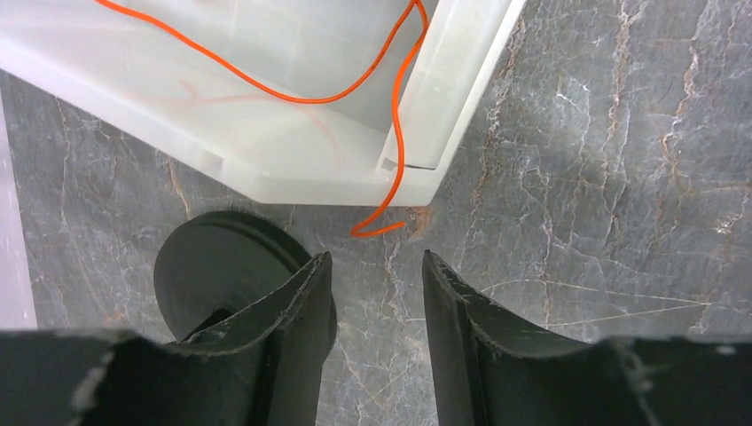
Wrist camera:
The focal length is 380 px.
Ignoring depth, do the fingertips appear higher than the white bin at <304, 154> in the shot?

No.

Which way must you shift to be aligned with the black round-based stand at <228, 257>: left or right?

For the black round-based stand at <228, 257>, it's left.

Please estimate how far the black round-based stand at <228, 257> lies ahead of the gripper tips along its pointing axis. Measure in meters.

Close to 0.029 meters.

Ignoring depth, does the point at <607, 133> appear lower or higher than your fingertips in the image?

The point at <607, 133> is higher in the image.

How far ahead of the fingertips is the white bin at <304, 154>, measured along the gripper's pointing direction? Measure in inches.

Looks like 0.3 inches.

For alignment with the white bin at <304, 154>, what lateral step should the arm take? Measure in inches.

Best guess: 0.8 inches to the left.

